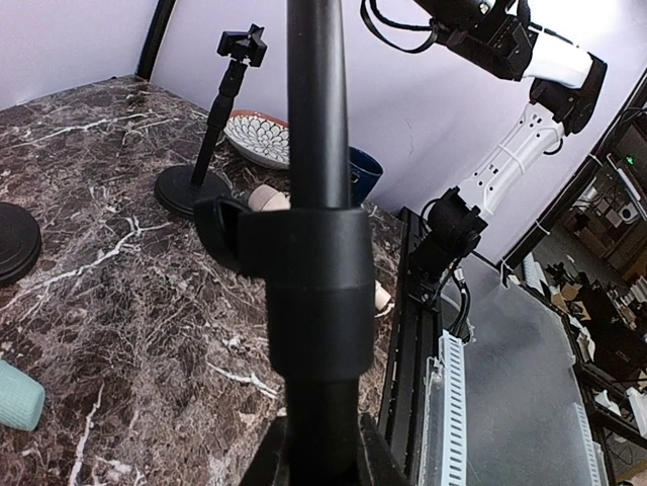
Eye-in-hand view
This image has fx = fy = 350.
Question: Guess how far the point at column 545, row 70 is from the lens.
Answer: About 29.6 cm

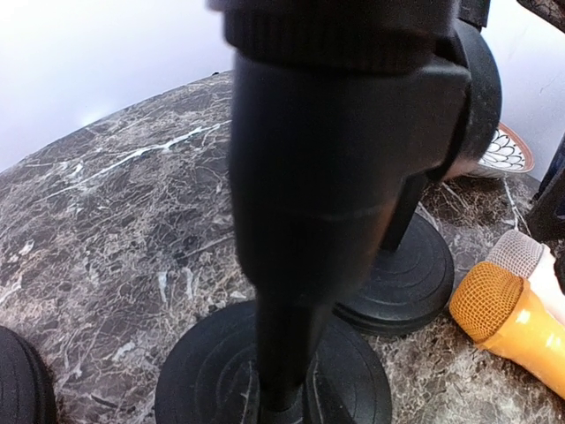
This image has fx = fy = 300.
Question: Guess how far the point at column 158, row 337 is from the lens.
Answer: About 14.9 cm

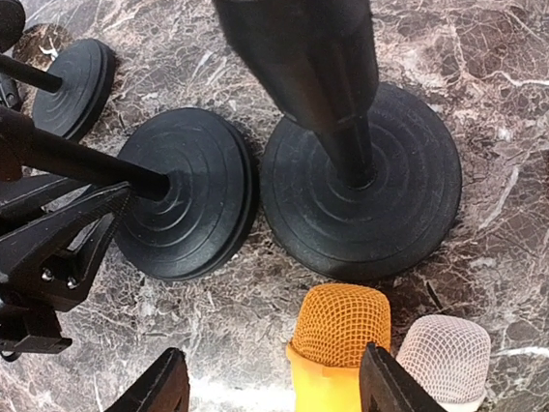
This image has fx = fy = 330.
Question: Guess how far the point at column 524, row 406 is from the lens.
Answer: About 12.7 cm

